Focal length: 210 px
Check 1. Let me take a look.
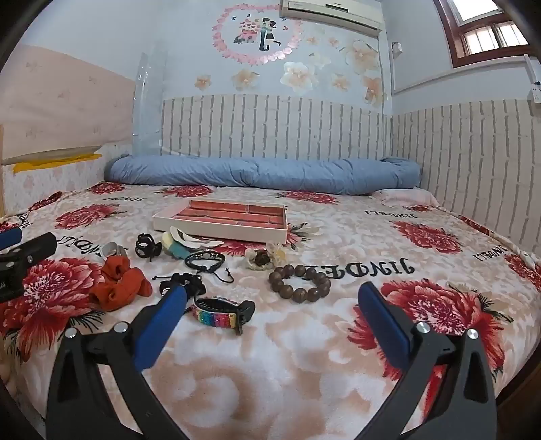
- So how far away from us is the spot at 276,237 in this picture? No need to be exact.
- Around 45 cm
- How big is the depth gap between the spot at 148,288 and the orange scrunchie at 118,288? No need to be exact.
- Around 5 cm
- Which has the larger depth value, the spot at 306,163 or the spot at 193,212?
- The spot at 306,163
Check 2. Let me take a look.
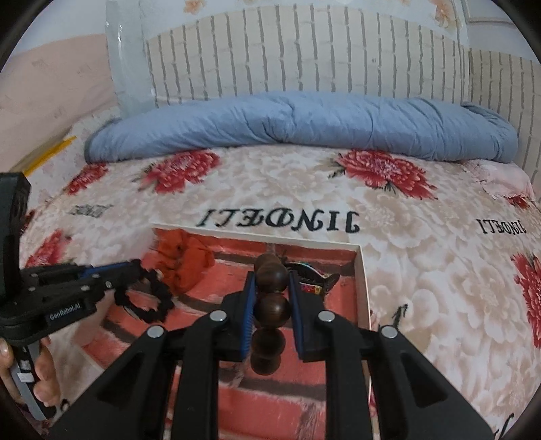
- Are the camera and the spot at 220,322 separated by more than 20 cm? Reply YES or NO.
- NO
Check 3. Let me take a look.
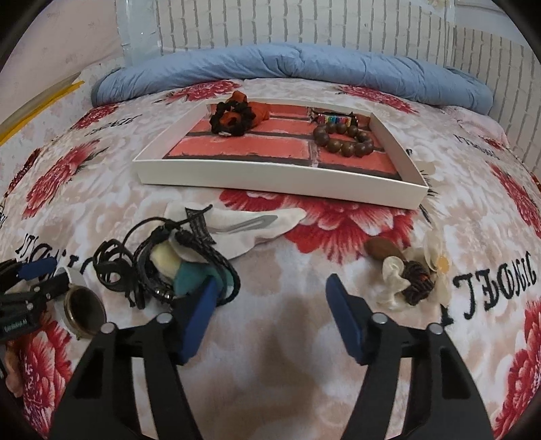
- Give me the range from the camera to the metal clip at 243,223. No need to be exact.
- Around 16 cm
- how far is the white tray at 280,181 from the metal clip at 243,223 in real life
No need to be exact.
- Around 6 cm
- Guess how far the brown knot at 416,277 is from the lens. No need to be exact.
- Around 12 cm
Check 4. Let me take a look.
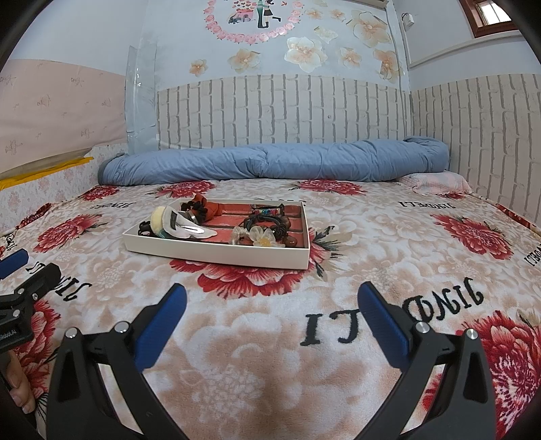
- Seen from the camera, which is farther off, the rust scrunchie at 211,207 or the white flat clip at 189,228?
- The rust scrunchie
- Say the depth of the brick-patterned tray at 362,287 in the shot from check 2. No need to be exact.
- Around 21 cm
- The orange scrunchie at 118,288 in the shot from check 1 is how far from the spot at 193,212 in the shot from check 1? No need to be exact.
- Around 44 cm
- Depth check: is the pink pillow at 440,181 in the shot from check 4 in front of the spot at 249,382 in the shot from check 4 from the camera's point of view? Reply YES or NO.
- NO
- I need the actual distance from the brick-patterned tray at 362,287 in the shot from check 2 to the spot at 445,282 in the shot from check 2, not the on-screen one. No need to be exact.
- Around 15 cm
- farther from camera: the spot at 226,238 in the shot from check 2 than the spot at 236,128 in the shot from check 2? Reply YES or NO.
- NO
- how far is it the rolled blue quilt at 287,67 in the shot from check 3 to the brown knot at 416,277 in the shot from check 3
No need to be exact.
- Around 77 cm
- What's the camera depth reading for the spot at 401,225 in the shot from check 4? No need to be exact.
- Around 41 cm
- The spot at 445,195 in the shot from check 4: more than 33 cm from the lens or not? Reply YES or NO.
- YES
